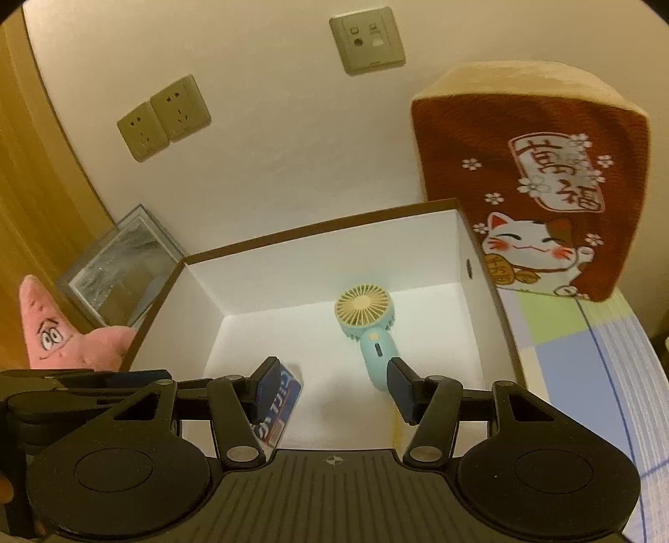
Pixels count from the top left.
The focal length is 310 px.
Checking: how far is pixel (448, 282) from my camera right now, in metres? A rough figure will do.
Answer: 0.36 metres
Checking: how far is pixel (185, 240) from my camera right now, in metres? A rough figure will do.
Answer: 0.55 metres
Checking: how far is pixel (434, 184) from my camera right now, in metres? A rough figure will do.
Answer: 0.29 metres
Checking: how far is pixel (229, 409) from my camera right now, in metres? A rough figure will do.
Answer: 0.08 metres
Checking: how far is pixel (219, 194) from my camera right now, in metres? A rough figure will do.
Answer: 0.49 metres
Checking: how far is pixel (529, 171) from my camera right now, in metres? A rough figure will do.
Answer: 0.23 metres
